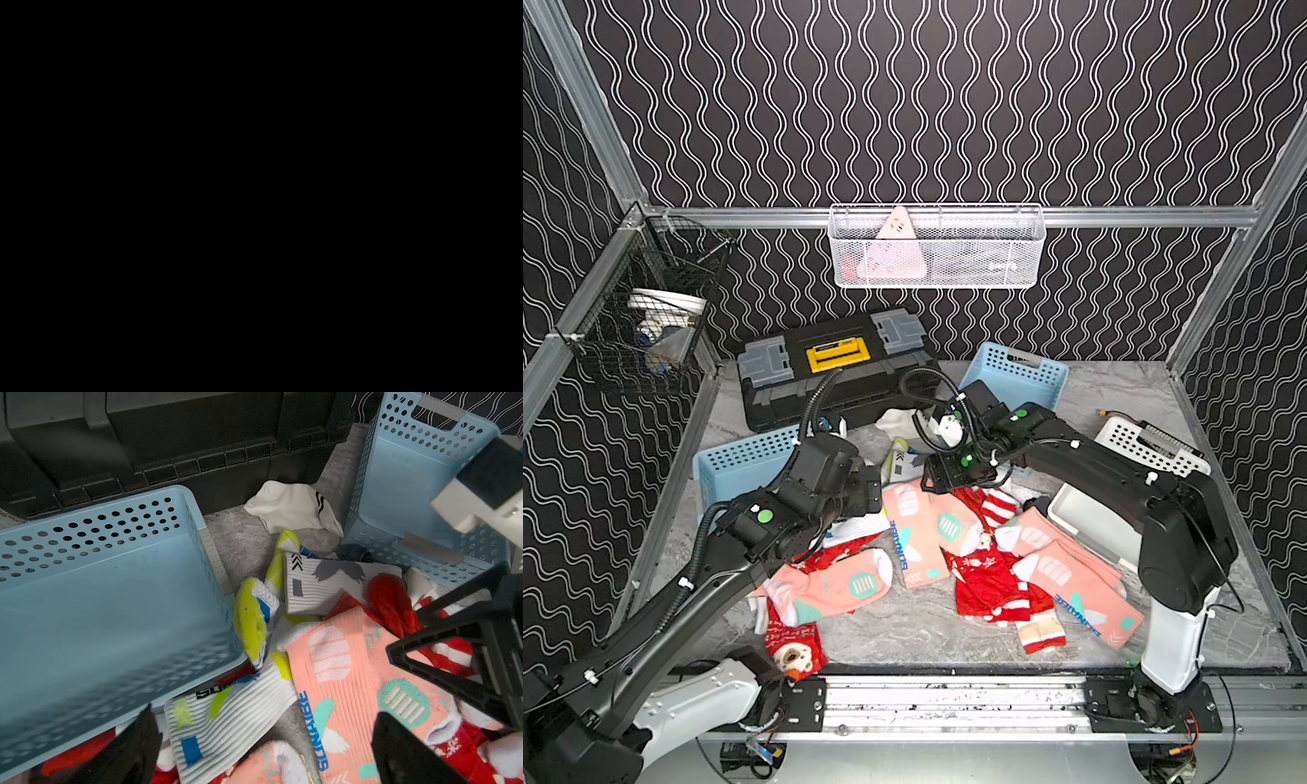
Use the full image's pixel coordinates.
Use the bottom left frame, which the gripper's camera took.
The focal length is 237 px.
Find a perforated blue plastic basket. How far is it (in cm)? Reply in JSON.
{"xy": [79, 612], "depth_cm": 30.0}
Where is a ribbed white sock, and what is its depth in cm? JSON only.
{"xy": [227, 722], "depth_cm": 23.5}
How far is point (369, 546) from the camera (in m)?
0.36
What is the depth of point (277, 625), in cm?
30.2
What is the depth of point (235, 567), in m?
0.35
